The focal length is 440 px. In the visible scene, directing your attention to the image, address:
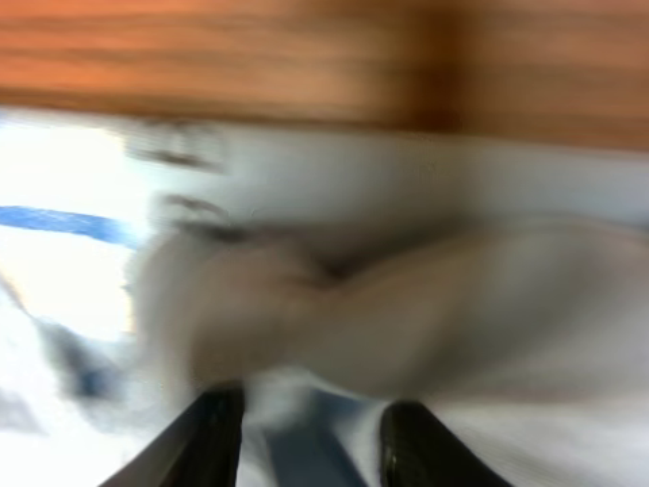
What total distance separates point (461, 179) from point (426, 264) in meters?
0.019

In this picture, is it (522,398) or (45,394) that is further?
(45,394)

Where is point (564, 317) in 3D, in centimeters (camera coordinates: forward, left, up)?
(9.4, -5.0, -1.5)

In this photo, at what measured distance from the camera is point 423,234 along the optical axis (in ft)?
0.313

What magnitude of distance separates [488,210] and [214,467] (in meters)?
0.071

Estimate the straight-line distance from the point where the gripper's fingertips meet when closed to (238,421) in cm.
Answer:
1.6

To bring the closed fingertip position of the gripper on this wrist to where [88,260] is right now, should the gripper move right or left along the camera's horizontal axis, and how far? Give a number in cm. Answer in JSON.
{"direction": "left", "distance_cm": 5.6}

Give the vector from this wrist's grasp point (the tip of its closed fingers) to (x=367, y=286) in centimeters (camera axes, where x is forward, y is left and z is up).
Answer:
(0.3, -1.4, 2.5)

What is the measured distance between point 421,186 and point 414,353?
0.122 feet

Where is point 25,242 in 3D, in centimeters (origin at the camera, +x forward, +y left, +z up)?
(11.0, 7.8, 0.0)

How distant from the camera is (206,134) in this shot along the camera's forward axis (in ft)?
0.305

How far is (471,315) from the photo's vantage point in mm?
95

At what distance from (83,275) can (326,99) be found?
0.255ft

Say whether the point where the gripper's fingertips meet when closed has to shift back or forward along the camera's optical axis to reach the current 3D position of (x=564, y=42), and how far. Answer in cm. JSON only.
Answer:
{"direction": "back", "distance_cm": 1.7}

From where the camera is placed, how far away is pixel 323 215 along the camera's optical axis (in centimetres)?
9.7

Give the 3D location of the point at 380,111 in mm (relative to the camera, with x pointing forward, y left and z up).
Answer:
(87, -11, 26)

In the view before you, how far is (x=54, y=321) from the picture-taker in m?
0.120

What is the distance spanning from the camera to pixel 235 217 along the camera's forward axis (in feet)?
0.327

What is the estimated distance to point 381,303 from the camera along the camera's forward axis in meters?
0.097

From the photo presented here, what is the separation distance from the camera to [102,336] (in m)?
0.119

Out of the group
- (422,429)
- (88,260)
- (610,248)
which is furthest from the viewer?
(88,260)

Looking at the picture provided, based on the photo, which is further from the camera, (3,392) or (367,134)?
(3,392)

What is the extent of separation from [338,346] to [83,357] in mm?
77

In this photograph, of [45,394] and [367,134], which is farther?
[45,394]

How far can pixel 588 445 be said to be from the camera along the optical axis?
0.361 ft

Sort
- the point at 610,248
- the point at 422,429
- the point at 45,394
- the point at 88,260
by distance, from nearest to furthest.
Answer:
the point at 422,429
the point at 610,248
the point at 88,260
the point at 45,394

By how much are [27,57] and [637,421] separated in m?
0.160
